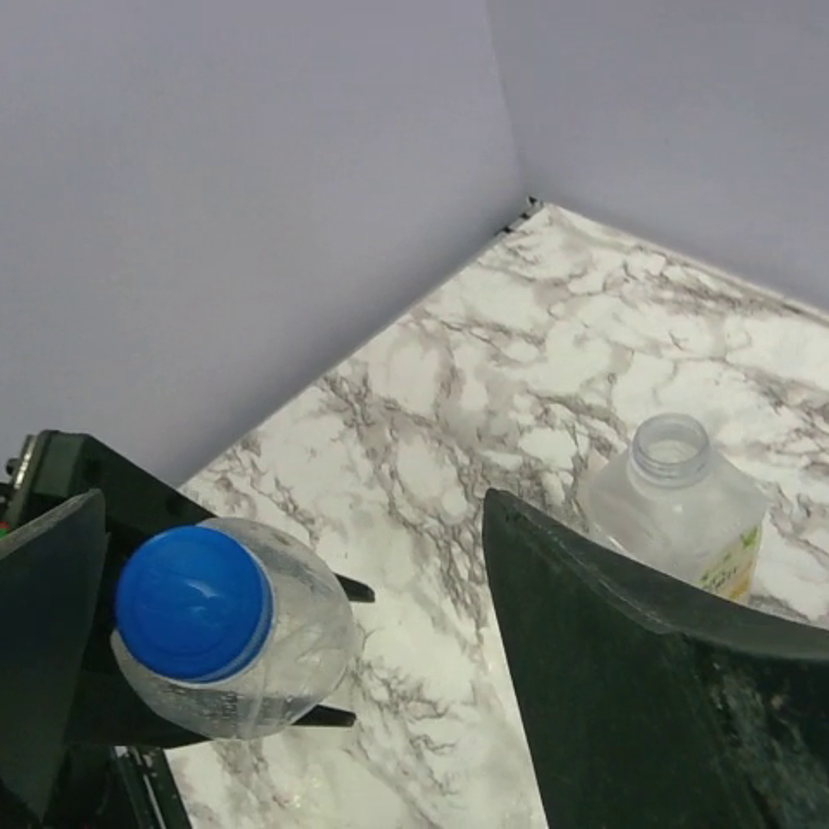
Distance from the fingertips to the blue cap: 3 cm.
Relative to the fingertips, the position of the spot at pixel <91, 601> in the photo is lower.
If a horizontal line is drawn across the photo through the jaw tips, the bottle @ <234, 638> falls below it.
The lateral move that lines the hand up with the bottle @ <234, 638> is 1 cm left.
